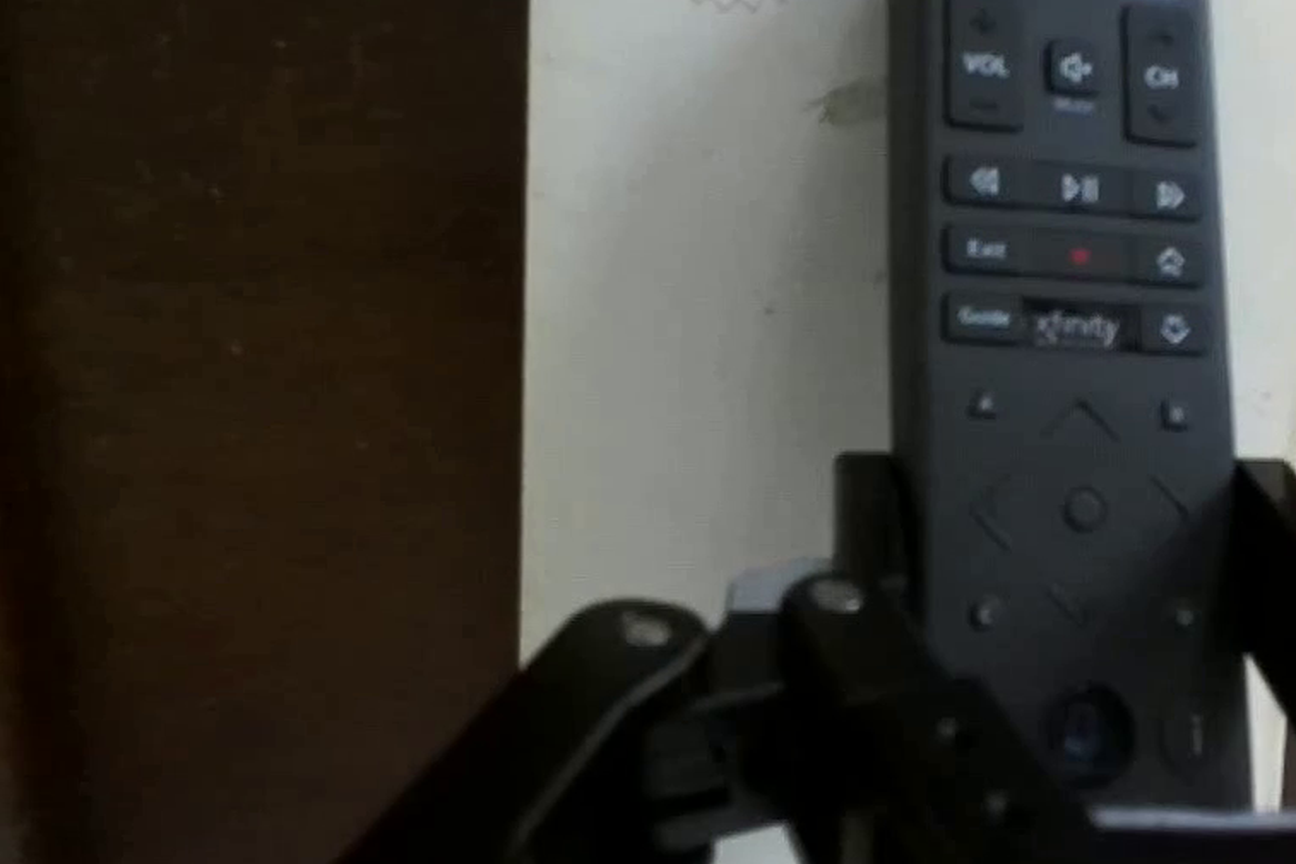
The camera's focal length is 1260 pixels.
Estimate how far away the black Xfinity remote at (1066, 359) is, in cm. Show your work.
Actual span ≈ 4.5 cm
Endpoints: (889, 370), (1226, 351)
Apparent span = √((1226 − 889)² + (370 − 351)²) = 338 px
Distance from the camera = focal length × actual span / apparent span = 1260 × 4.5 / 338 = 16.8 cm
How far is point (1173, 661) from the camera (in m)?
0.157
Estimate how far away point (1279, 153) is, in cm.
20.3
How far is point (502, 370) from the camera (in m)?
0.197
